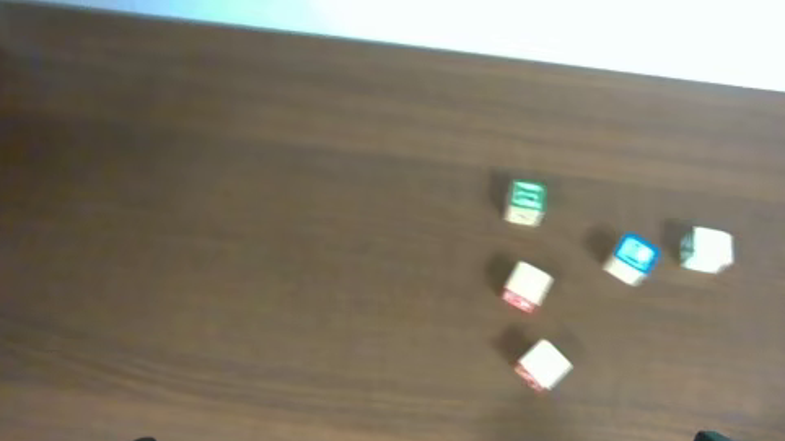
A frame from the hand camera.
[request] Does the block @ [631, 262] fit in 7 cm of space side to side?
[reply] Yes.
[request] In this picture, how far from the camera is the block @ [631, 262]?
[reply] 0.480 m.
